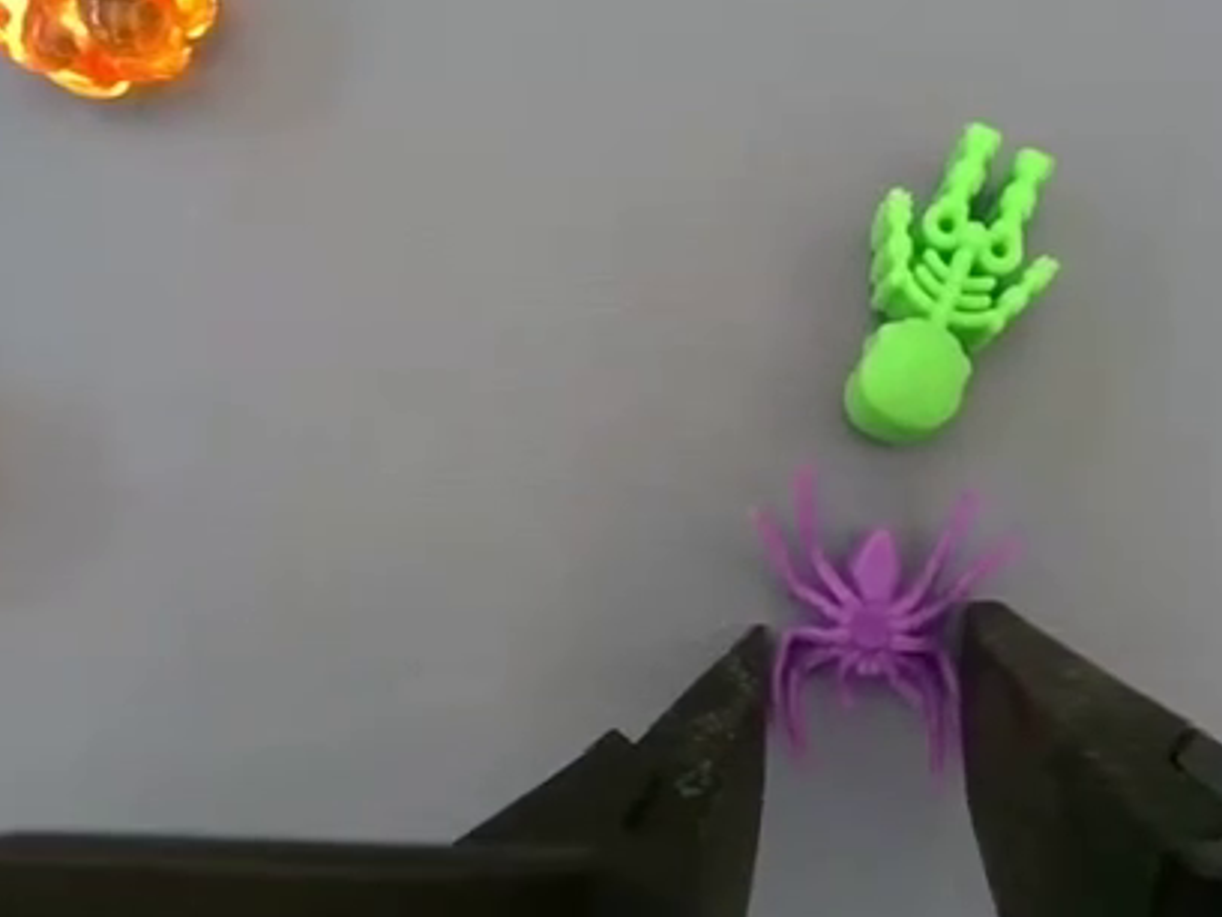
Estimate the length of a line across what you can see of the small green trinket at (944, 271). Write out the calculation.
True size ≈ 3.3 cm
Edge pixels: (846, 405), (1032, 151)
Apparent size = sqrt((1032 - 846)^2 + (405 - 151)^2) = 315 px
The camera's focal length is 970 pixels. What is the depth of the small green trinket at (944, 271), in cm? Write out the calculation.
Distance = focal length * true size / apparent size = 970 * 3.3 / 315 = 10.2 cm
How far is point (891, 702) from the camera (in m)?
0.11
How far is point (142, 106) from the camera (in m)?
0.10
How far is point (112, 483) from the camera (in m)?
0.10
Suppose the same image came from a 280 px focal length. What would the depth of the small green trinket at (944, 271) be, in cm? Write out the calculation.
Distance = focal length * true size / apparent size = 280 * 3.3 / 315 = 2.9 cm
